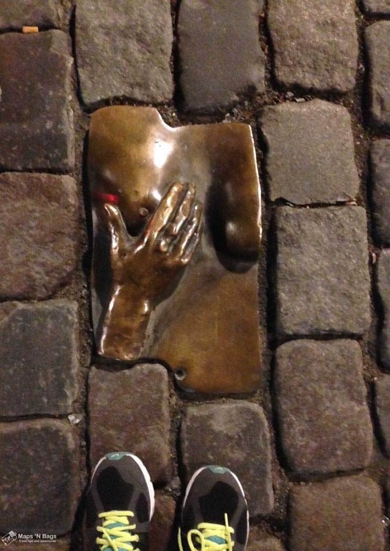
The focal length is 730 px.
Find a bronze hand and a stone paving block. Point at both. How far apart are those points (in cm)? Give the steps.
Bronze hand: at (146, 266), depth ≈ 107.9 cm
Stone paving block: at (322, 406), depth ≈ 114.1 cm
Difference across the image ≈ 34.8 cm
Depth difference = 114.1 - 107.9 = 6.2 cm
Distance = √(difference across the image² + depth difference²) = √(34.8² + 6.2²) = 35.3 cm
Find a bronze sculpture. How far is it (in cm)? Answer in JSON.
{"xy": [176, 247], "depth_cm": 108.6}
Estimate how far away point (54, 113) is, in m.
1.12
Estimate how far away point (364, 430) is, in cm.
114.7
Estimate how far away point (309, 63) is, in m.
1.15
